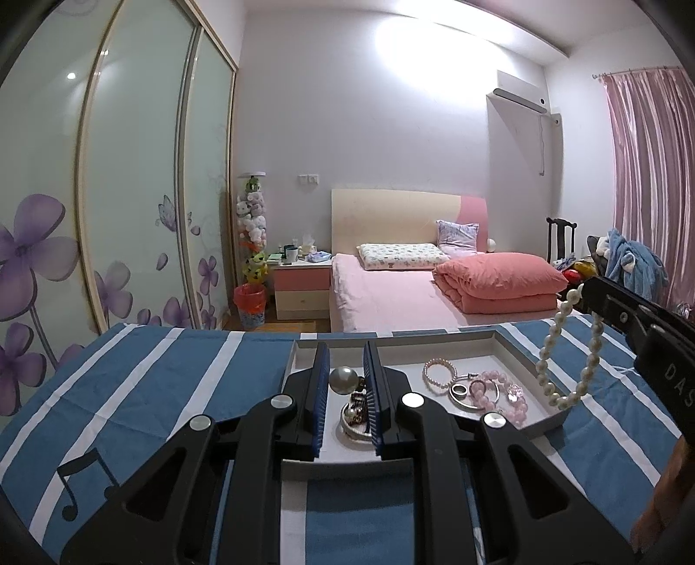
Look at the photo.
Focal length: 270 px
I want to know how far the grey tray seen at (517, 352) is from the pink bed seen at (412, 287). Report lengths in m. That's roughly 1.24 meters.
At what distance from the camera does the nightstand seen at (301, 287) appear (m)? About 2.00 meters from the camera.
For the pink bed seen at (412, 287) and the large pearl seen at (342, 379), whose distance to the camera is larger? the pink bed
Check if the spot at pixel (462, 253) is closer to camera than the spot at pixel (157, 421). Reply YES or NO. NO
